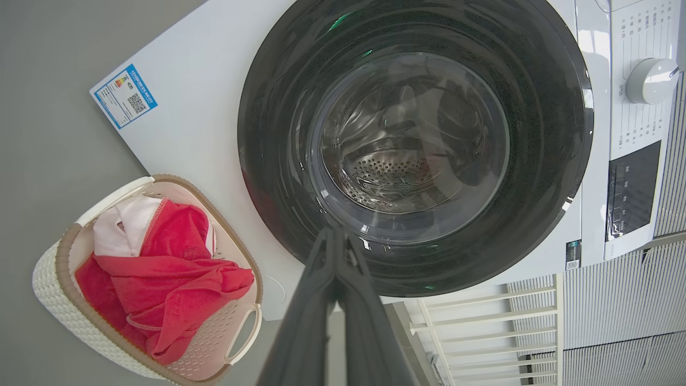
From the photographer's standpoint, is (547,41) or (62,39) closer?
(547,41)

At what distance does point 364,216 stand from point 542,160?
0.879 ft

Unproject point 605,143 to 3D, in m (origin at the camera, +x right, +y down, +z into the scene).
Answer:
(0.348, -0.055, 0.327)

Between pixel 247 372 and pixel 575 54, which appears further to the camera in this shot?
pixel 247 372

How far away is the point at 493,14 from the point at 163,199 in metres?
0.466

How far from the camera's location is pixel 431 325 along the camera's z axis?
4.574 feet

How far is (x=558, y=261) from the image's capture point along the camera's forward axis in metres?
0.421

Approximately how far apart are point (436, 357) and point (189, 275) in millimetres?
1626

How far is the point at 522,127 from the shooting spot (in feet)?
1.039

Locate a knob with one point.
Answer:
(651, 80)

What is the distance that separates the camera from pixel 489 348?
1440 mm

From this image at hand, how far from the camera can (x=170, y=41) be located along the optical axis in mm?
342

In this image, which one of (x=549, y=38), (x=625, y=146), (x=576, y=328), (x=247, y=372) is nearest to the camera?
(x=549, y=38)

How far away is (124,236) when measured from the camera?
341mm

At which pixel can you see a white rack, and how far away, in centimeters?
[482, 321], 135.8 centimeters

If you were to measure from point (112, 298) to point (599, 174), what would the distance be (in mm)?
688

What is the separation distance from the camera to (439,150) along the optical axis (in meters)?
0.383

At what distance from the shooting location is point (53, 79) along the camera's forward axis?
0.367 meters

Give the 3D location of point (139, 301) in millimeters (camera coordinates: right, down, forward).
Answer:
(-260, 149, 325)
